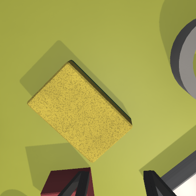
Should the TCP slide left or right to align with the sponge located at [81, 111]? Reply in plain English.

The lateral correction needed for the sponge located at [81, 111] is to the left.

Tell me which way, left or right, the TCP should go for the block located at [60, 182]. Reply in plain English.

In the photo, the block located at [60, 182] is found to the left of the gripper.

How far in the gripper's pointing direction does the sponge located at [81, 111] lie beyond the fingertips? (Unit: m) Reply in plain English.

The approach depth from the fingertips to the sponge located at [81, 111] is about 0.177 metres.

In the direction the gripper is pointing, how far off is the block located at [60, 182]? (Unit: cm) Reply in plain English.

The along-axis distance from the fingertips to the block located at [60, 182] works out to 17.6 centimetres.

